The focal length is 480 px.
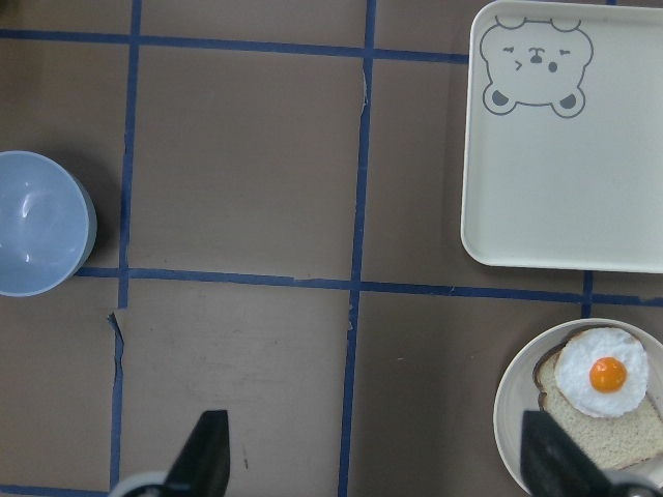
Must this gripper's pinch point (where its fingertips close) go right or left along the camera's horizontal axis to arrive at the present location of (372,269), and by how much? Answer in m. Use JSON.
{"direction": "right", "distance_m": 0.026}

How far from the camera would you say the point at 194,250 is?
1.628 ft

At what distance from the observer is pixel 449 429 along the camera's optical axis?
1.644ft

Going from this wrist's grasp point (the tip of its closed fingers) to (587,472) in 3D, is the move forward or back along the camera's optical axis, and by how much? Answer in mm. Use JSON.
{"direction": "back", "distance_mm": 49}

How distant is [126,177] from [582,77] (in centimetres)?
48.1

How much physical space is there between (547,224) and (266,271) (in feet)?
0.967

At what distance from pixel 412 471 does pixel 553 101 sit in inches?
16.18

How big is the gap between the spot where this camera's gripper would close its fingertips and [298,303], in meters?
0.341

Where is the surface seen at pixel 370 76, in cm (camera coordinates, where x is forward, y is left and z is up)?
(49.2, -3.5, 17.6)

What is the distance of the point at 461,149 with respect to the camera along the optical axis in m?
0.494

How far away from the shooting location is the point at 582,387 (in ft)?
1.551

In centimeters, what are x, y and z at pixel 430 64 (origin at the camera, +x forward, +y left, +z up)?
(49.2, -9.7, 18.8)

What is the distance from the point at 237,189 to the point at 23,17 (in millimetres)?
285

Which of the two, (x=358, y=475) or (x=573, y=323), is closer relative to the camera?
(x=573, y=323)

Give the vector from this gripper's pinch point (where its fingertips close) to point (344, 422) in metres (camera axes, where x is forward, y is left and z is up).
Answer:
(0.340, 0.003, -0.125)

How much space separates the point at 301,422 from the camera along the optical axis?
50.0 cm

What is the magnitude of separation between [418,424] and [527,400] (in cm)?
11.6

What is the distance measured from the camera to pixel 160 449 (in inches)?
19.70

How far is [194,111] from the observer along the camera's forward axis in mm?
493

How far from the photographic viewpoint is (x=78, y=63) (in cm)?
49.2

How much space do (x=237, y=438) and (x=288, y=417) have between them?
0.057 meters

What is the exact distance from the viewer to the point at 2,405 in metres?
0.499

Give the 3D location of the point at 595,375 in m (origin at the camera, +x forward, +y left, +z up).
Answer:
(0.469, -0.254, -0.125)
